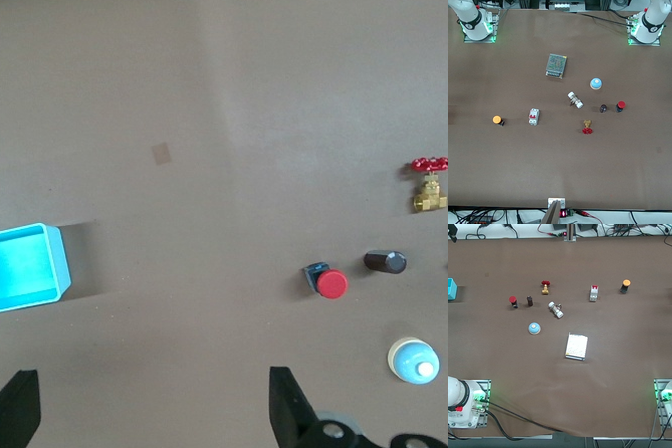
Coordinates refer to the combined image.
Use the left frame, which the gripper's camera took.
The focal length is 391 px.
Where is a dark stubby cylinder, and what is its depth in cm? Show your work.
Location: (386, 261)
Endpoints: (363, 259), (406, 264)
Size in pixels = sqrt((406 - 363)**2 + (264 - 259)**2) = 43 px
Physical size ~ 6.2 cm
Depth = focal length * physical size / size in pixels = 391 * 6.2 / 43 = 56.4 cm
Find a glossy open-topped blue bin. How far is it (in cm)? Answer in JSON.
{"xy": [8, 269], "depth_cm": 59.8}
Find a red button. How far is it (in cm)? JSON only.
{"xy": [327, 282], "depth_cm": 49.9}
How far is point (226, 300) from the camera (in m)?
0.585
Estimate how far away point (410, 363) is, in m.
0.543
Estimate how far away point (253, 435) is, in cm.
59.3
